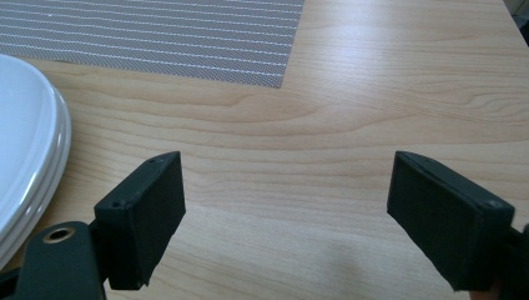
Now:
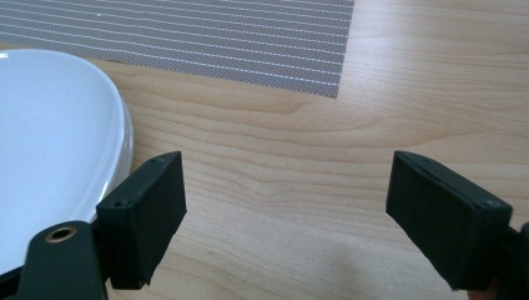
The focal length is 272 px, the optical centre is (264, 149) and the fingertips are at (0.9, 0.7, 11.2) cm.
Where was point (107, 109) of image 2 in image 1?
[37, 107]
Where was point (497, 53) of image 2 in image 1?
[436, 39]
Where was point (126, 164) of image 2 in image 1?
[59, 162]
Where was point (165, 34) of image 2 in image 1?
[116, 33]
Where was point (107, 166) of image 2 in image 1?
[33, 164]
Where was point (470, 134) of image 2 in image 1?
[405, 117]
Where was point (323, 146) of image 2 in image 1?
[263, 136]
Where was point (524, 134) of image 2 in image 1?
[454, 115]
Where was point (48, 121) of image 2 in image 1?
out of view
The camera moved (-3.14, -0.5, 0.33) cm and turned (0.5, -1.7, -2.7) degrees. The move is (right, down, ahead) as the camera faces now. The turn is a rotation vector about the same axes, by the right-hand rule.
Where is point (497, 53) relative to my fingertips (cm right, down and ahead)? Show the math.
Same point in image 1: (436, 39)
Lens distortion: small
Corrected for the turn = (436, 39) rotated by (-0.5, 1.7, 2.7) degrees = (452, 48)
Parallax in x = 452 - 497 = -45 px
Pixels from centre = 452 - 264 = 188 px
Depth = (focal length · move right - pixels from centre · move ahead) / parallax = (272 · (-3.14) - 188 · 0.33) / (-45) = (-854.08 - 62.04) / (-45) = -916.12 / (-45) = 20.4 cm
Right of the camera ≈ 17.7 cm
Down from the camera ≈ -7.3 cm
From the fingertips = (right, down, depth) - fingertips = (17.7, -7.3, 20.4) - (0.9, 0.7, 11.2) = (16.8, -8.0, 9.2) cm
Between the fingers? no
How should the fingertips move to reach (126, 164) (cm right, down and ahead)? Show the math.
Same point in image 1: (59, 162)
Lens distortion: small
Corrected for the turn = (59, 162) rotated by (-0.5, 1.7, 2.7) degrees = (71, 155)
Parallax in x = 71 - 126 = -55 px
Pixels from centre = 71 - 264 = -193 px
Depth = (focal length · move right - pixels from centre · move ahead) / parallax = (272 · (-3.14) - (-193) · 0.33) / (-55) = (-854.08 - (-63.69)) / (-55) = -790.39 / (-55) = 14.4 cm
Right of the camera = (x - centre x) · depth / focal length = (126 - 264) · 14.4 / 272 = -7.3 cm
Down from the camera = (y - centre y) · depth / focal length = (164 - 149) · 14.4 / 272 = 0.8 cm
From the fingertips = (right, down, depth) - fingertips = (-7.3, 0.8, 14.4) - (0.9, 0.7, 11.2) = (-8.2, 0.1, 3.2) cm
Between the fingers? no
